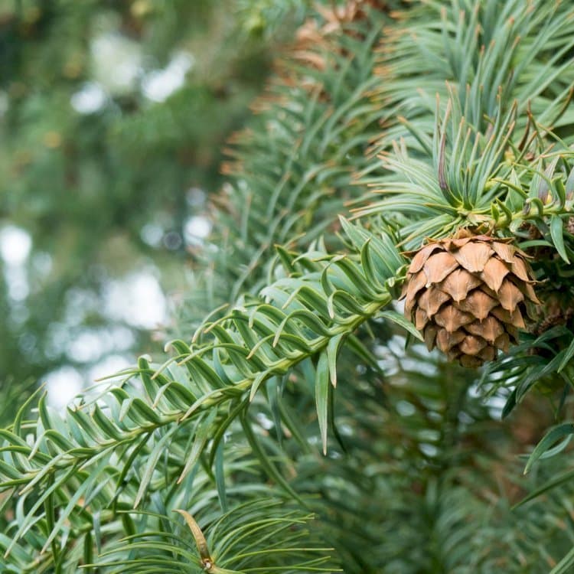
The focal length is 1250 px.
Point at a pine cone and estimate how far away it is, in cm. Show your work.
Position in the image: (469, 296)
Edges: (403, 290), (538, 302)
Size in the image = √((538 - 403)² + (302 - 290)²) = 136 px
Physical size ≈ 3.3 cm
Distance = focal length × physical size / size in the image = 1250 × 3.3 / 136 = 30.3 cm
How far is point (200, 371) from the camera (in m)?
0.32
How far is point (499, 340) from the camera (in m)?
0.31
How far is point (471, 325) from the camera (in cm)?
30.5
